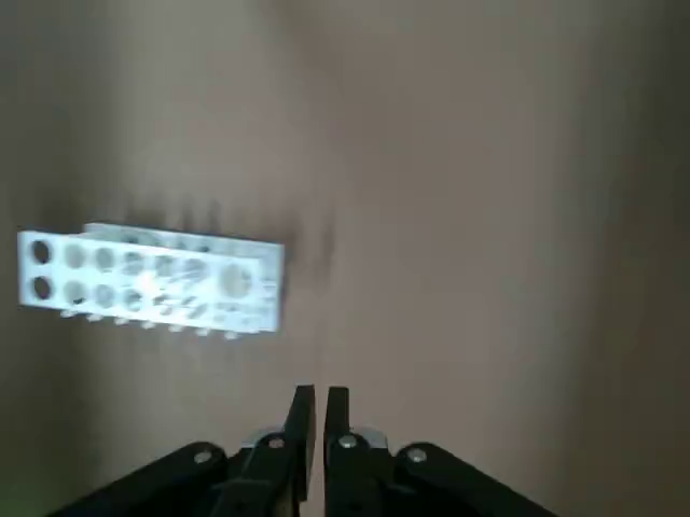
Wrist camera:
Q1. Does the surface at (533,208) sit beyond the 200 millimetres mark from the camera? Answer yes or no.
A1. yes

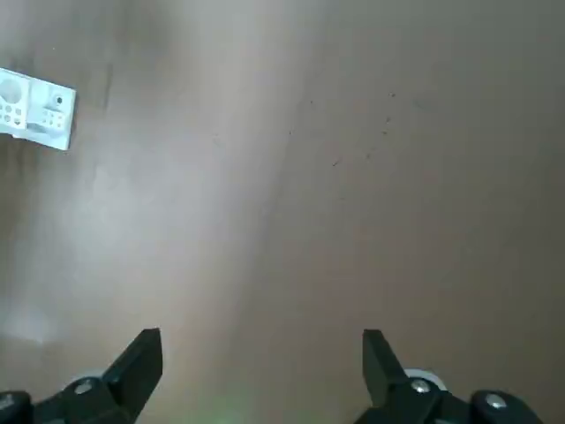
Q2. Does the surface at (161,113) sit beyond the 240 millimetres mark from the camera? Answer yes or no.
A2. yes

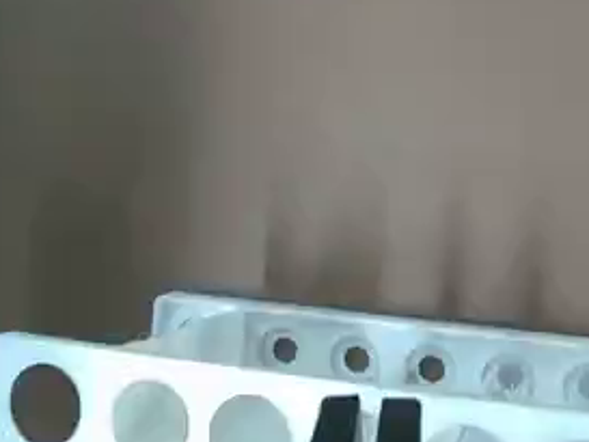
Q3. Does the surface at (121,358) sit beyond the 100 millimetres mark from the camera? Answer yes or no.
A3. yes

